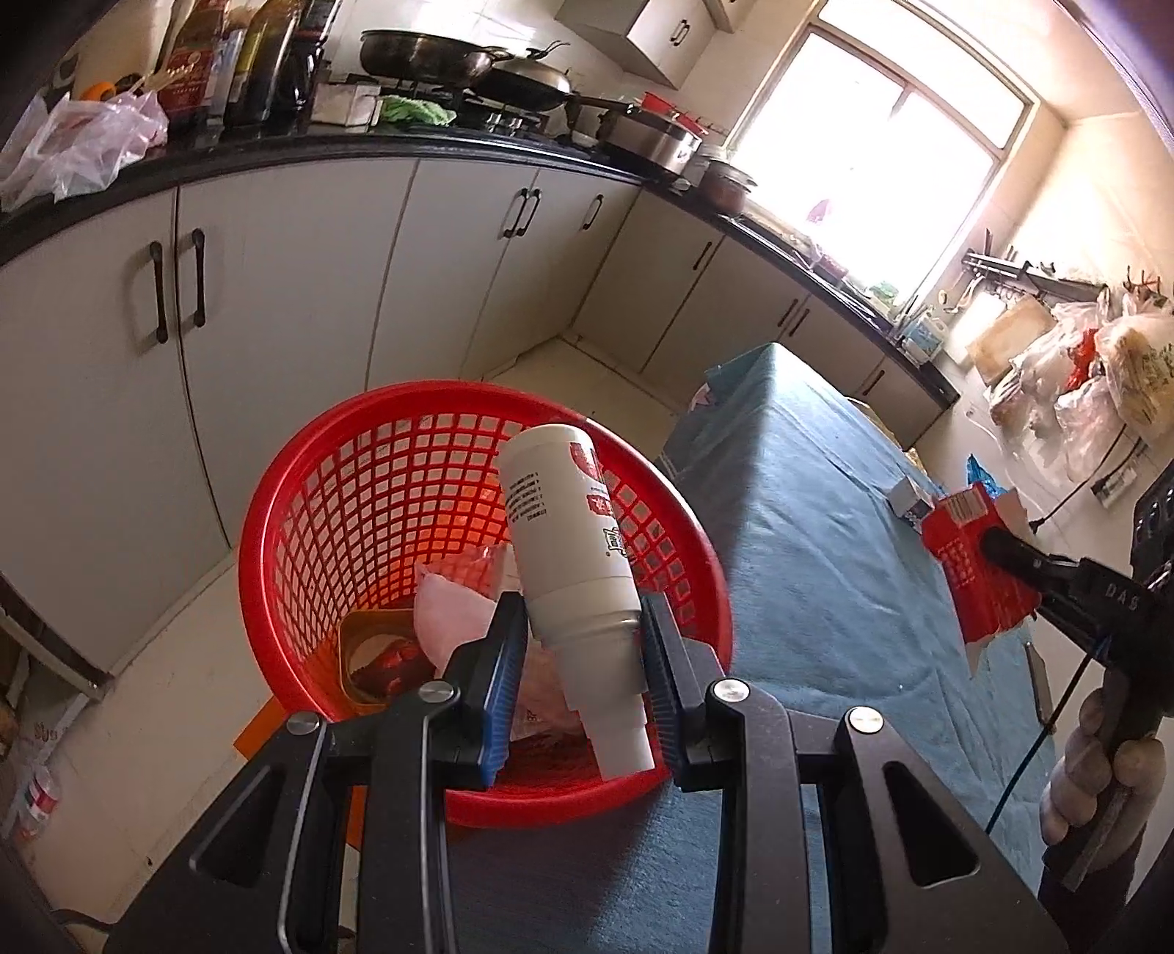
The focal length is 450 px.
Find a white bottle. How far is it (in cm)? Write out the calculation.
Location: (569, 536)
Edges: (529, 616), (636, 585)
Size in the image = sqrt((636 - 529)**2 + (616 - 585)**2) = 111 px
Actual size ~ 2.8 cm
Distance = focal length * actual size / size in the image = 450 * 2.8 / 111 = 11.4 cm
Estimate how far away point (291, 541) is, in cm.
15.5
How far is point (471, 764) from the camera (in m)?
0.066
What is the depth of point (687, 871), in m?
0.112
